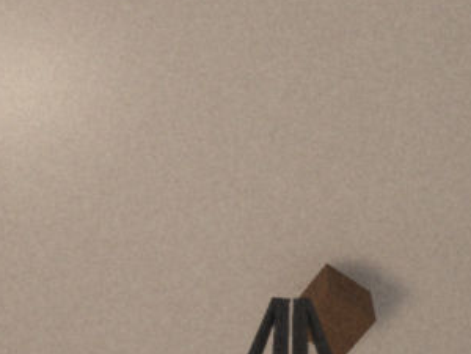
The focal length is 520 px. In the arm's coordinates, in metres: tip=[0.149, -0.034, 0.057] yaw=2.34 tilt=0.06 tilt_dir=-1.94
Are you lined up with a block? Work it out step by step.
Block: at (339, 309)
Spot straight below the gripper: (300, 165)
Gap right in the image ≈ 0.023 m
Gap up in the image ≈ -0.068 m
Image right, in the arm's axes = (cos(yaw), sin(yaw)) = (cos(2.34), sin(2.34)) = (-0.696, 0.718)
Image up, in the arm's axes = (-sin(yaw), cos(yaw)) = (-0.718, -0.696)
Move = gap right · image right + gap up · image up = 0.023 · (-0.696, 0.718) + (-0.068) · (-0.718, -0.696) = (0.033, 0.064) m
Target = tip + move = (0.149, -0.034) + (0.033, 0.064) = (0.182, 0.030) m
Distance to move = √(0.033² + 0.064²) = 0.072 m
Lined up (within 0.02 m)? 0.072 ≥ 0.02, so no
